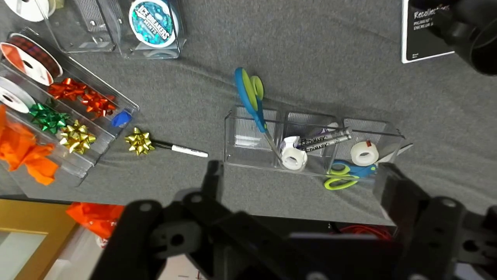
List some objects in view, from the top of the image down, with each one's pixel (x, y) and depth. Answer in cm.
- clear plastic organizer: [126, 19], 46.0 cm
- ribbon spool: [150, 21], 45.1 cm
- clear plastic organizer: [75, 26], 51.5 cm
- black notebook: [418, 43], 45.8 cm
- ribbon spool: [23, 53], 51.1 cm
- orange ribbon: [69, 89], 57.3 cm
- blue green scissors: [250, 90], 49.7 cm
- white tape roll: [14, 97], 56.2 cm
- red gift bow: [102, 105], 60.0 cm
- green gift bow: [47, 119], 59.9 cm
- black white marker: [159, 144], 68.2 cm
- orange ribbon: [18, 146], 58.9 cm
- clear plastic organizer: [245, 146], 65.1 cm
- white tape roll: [364, 153], 61.7 cm
- white tape roll: [294, 159], 59.8 cm
- clear plastic organizer: [74, 167], 72.6 cm
- blue green scissors: [344, 173], 65.3 cm

